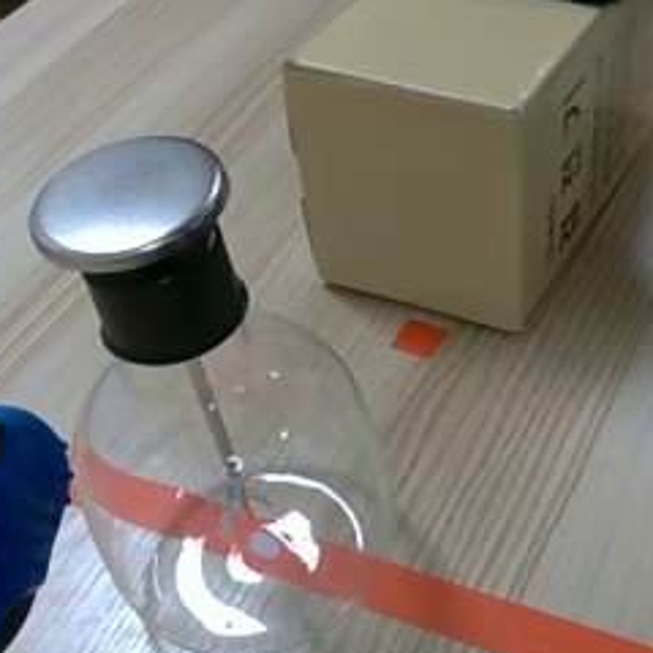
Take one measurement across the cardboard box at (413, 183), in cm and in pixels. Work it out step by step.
Physical size ≈ 13.9 cm
Edges: (342, 285), (542, 0)
Size in pixels = √((542 − 342)² + (285 − 0)²) = 348 px
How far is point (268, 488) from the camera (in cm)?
30.6
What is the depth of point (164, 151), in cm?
26.7
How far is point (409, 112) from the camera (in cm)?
38.2
